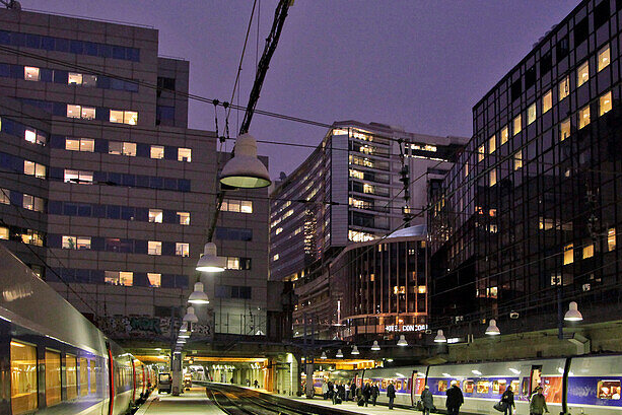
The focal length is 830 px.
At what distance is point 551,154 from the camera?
5819 cm

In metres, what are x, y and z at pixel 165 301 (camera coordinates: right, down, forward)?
(-13.63, 8.95, 79.19)

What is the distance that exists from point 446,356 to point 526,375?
34900mm

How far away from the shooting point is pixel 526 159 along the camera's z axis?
62313 mm

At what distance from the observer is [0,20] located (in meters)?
82.1

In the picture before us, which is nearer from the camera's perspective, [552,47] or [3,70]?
[552,47]

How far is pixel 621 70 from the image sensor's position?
50.1m

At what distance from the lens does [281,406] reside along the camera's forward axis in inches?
2248

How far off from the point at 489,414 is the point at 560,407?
23.8 feet

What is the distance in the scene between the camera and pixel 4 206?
72023 millimetres

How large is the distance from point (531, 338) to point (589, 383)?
23.9 meters

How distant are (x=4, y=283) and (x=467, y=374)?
104 ft

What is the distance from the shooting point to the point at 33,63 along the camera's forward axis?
81849 millimetres

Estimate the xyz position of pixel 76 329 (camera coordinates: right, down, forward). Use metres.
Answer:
(-5.18, 2.71, 18.72)

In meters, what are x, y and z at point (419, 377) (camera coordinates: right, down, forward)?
(6.14, 9.64, 46.20)

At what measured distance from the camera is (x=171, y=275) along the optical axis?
3167 inches

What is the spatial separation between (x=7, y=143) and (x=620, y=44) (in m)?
51.8

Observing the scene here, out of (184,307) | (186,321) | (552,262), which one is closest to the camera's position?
(186,321)

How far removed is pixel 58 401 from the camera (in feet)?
46.3

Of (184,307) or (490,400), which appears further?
(184,307)

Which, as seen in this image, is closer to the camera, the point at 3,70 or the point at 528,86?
the point at 528,86

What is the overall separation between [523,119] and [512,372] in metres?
33.9

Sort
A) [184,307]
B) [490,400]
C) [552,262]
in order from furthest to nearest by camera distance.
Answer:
1. [184,307]
2. [552,262]
3. [490,400]
